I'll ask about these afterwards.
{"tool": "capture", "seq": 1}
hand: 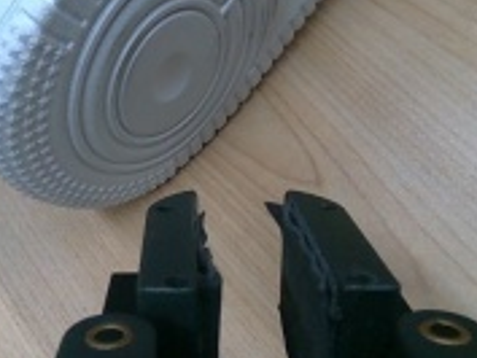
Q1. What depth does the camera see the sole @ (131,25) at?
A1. Around 11.8 centimetres

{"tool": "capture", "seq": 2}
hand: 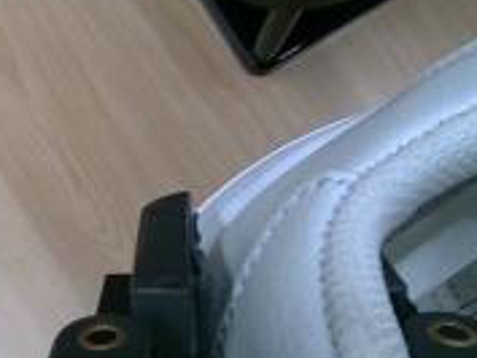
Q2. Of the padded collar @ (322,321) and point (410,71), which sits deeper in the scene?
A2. Point (410,71)

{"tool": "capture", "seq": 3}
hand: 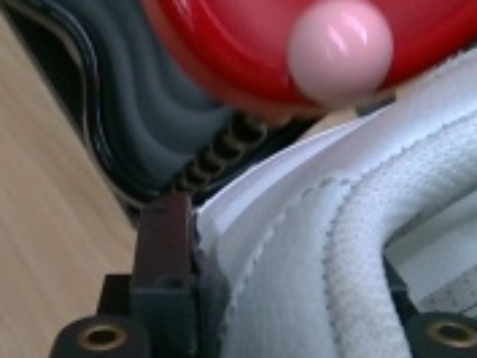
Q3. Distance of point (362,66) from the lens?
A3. Around 17.4 centimetres

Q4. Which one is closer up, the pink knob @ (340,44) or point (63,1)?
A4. The pink knob @ (340,44)

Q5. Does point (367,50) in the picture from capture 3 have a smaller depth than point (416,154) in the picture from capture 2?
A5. No

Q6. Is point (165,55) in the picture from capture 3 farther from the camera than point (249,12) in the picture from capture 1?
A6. Yes

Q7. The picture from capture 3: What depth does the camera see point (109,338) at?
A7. Around 7.2 centimetres

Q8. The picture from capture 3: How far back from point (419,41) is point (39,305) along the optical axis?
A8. Around 25.4 centimetres

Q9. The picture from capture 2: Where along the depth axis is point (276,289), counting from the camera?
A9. Around 7.9 centimetres

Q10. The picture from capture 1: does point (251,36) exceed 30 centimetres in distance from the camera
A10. No

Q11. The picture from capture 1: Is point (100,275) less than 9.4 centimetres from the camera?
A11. No

